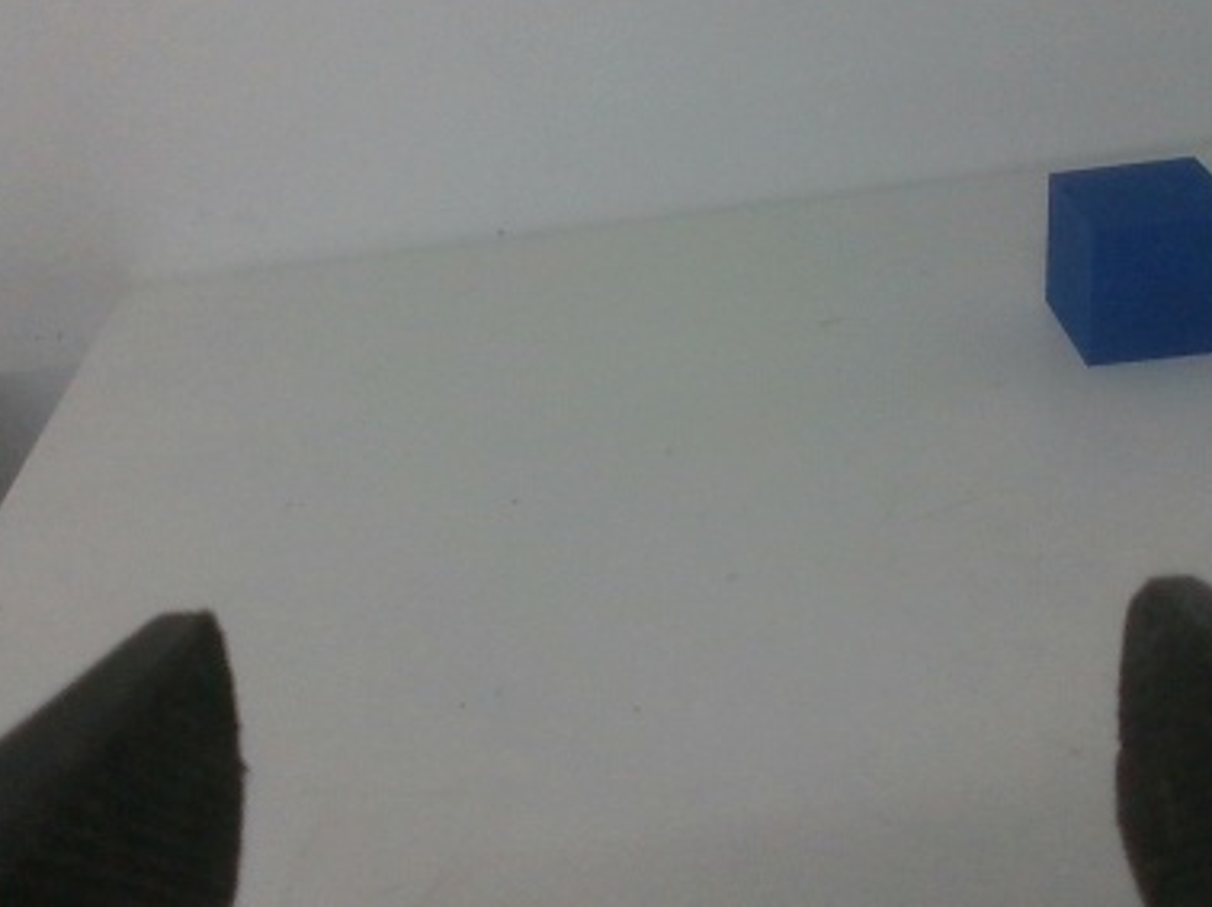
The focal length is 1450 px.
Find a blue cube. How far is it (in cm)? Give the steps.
Pixel: (1146, 267)
Edge pixels: (1138, 166), (1158, 357)
Span in pixels = sqrt((1158 - 1138)^2 + (357 - 166)^2) = 192 px
True span: about 6.8 cm
Depth = focal length * true span / span in pixels = 1450 * 6.8 / 192 = 51.4 cm
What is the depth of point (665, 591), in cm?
42.0
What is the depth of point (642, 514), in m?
0.456
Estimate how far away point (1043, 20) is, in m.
0.626
